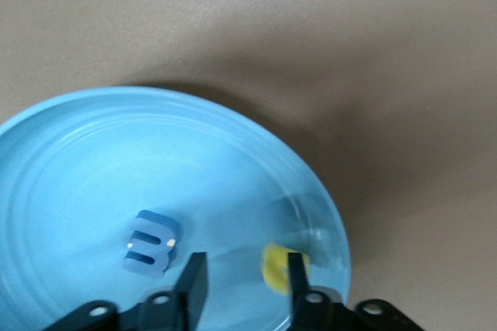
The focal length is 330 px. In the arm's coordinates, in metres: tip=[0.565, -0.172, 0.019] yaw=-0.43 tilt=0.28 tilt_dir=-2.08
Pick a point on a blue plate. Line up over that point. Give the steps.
Blue plate: at (68, 159)
Spot straight below the gripper: (248, 248)
Offset right in the image ≈ -0.088 m
Offset up in the image ≈ 0.053 m
Image right, in the arm's axes = (cos(yaw), sin(yaw)) = (cos(-0.43), sin(-0.43)) = (0.909, -0.417)
Image up, in the arm's axes = (-sin(yaw), cos(yaw)) = (0.417, 0.909)
Move = offset right × image right + offset up × image up = -0.088 × (0.909, -0.417) + 0.053 × (0.417, 0.909) = (-0.058, 0.085) m
New position = tip + move = (0.565, -0.172) + (-0.058, 0.085) = (0.507, -0.087) m
Distance to move = √((-0.058)² + 0.085²) = 0.103 m
Lined up before the move (within 0.02 m)? 0.103 ≥ 0.02, so no
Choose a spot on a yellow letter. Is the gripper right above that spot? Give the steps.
Yellow letter: at (279, 269)
Spot straight below the gripper: (248, 248)
Offset right in the image ≈ 0.016 m
Offset up in the image ≈ -0.011 m
Image right, in the arm's axes = (cos(yaw), sin(yaw)) = (cos(-0.43), sin(-0.43)) = (0.909, -0.417)
Image up, in the arm's axes = (-sin(yaw), cos(yaw)) = (0.417, 0.909)
Move = offset right × image right + offset up × image up = 0.016 × (0.909, -0.417) + (-0.011) × (0.417, 0.909) = (0.010, -0.017) m
New position = tip + move = (0.565, -0.172) + (0.010, -0.017) = (0.575, -0.189) m
Distance to move = √(0.010² + (-0.017)²) = 0.01972 m
Lined up (within 0.02 m)? 0.01972 < 0.02, so yes
